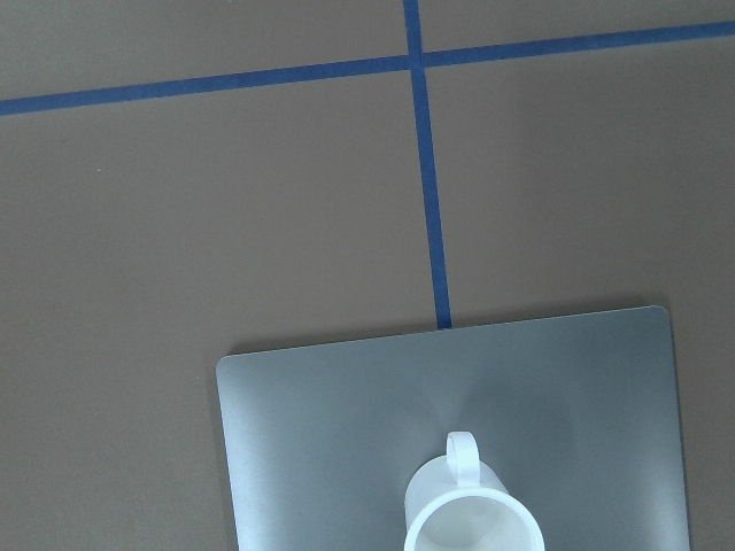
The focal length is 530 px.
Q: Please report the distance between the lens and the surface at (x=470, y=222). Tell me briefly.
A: It's roughly 36.5 cm from the lens.
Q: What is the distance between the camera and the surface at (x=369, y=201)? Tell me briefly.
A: The depth is 36.4 cm.
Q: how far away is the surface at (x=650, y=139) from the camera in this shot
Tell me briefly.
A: Maybe 36.3 cm.
